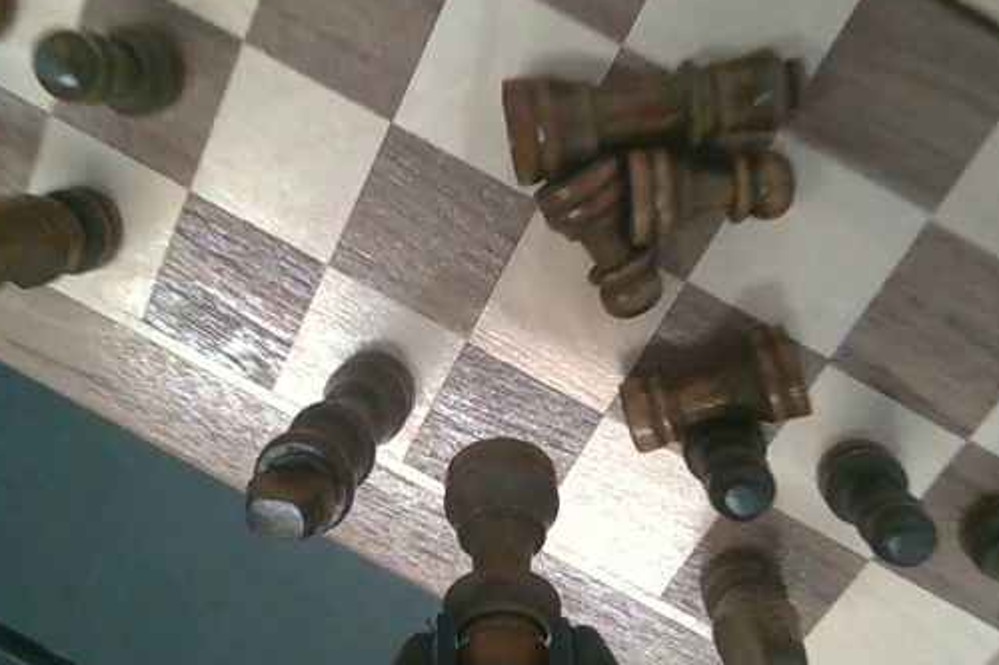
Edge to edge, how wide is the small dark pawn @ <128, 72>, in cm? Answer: Something like 1.2 cm.
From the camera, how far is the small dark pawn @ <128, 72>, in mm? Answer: Its depth is about 132 mm.
